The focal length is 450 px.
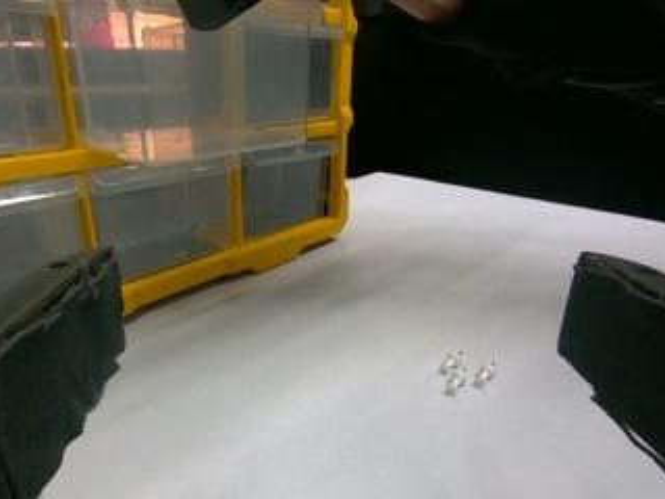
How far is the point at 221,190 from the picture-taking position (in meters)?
0.350

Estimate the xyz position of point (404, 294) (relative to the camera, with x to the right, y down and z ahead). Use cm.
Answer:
(5.7, 3.6, 36.8)

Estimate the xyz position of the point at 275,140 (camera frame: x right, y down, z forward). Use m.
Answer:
(-0.042, -0.078, 0.322)

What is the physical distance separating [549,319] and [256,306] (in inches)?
8.50

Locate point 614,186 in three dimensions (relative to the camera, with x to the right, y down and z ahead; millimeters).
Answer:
(403, -91, 676)

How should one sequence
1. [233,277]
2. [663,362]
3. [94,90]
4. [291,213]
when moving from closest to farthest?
[663,362] < [94,90] < [233,277] < [291,213]

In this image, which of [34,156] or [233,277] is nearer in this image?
[34,156]

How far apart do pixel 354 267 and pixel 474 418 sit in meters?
0.195

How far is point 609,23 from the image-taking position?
0.971ft

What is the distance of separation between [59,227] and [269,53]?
0.572 ft

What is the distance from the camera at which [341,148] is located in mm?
438

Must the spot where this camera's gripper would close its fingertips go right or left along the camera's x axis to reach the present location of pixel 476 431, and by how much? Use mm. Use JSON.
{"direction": "right", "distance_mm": 71}

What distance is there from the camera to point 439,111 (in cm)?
78.0

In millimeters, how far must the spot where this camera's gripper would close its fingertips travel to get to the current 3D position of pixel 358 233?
381

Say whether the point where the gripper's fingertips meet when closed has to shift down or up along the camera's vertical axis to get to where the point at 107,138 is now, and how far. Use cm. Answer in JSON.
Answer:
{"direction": "up", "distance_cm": 7.4}

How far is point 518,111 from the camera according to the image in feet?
2.367

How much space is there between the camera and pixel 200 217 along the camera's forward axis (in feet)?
1.125

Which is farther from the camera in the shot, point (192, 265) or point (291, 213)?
point (291, 213)

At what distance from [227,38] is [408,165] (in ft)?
1.893

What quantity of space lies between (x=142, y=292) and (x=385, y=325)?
172 mm

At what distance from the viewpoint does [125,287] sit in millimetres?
301

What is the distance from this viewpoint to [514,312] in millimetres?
348

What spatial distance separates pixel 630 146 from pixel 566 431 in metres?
0.569

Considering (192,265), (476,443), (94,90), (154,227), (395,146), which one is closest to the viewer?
(476,443)

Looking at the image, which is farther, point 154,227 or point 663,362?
point 154,227

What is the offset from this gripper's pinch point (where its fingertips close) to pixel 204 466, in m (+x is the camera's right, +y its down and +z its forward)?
(-0.059, 0.090, 0.085)

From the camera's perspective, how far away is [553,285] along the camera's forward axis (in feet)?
1.296
